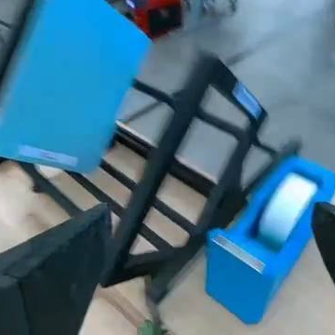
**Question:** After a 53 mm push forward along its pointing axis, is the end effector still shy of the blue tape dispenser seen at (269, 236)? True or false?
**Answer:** true

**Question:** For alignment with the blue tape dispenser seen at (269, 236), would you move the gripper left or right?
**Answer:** right

